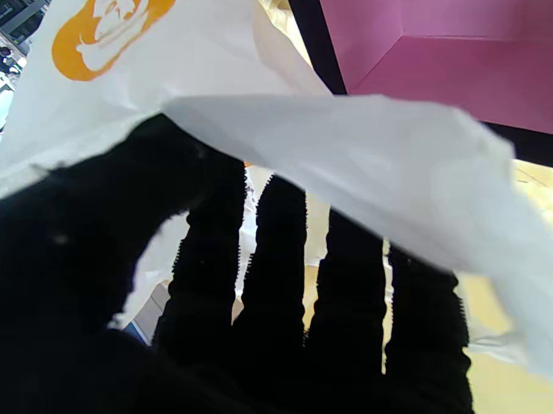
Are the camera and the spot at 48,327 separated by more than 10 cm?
no
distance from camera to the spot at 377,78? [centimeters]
19.8 cm
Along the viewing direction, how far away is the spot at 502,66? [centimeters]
16.8 cm
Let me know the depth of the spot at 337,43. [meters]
0.177 m
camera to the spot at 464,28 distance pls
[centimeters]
18.9 cm
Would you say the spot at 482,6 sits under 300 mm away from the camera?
yes
